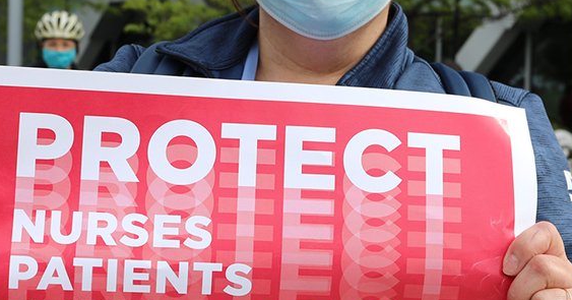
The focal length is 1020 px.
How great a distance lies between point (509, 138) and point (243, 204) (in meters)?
0.39

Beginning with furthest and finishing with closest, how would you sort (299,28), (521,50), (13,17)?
(521,50)
(13,17)
(299,28)

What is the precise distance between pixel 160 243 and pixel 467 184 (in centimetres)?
44

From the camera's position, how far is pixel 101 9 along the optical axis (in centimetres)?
1688

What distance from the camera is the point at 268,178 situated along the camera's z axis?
1.44 metres

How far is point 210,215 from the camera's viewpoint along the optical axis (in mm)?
1433

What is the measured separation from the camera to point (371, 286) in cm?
142

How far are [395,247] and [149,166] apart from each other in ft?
1.19

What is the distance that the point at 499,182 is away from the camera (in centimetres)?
144

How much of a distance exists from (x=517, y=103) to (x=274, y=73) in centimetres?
41

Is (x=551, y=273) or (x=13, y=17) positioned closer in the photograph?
(x=551, y=273)

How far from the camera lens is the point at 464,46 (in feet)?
48.2

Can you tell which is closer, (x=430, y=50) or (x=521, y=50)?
(x=430, y=50)

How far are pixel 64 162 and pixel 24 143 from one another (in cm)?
6

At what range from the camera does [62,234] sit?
4.71 ft

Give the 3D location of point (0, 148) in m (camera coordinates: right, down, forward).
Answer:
(-0.40, 0.00, 1.43)

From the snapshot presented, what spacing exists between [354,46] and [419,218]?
414 millimetres

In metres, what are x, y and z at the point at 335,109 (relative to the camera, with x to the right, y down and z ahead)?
(0.07, -0.06, 1.46)

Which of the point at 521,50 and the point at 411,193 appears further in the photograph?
the point at 521,50

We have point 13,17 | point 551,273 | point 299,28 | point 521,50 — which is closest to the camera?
point 551,273

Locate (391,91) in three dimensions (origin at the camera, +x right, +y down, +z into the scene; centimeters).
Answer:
(15, -8, 145)

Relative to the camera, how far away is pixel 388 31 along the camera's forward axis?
1.74 meters

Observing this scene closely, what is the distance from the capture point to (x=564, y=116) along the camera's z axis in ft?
47.7
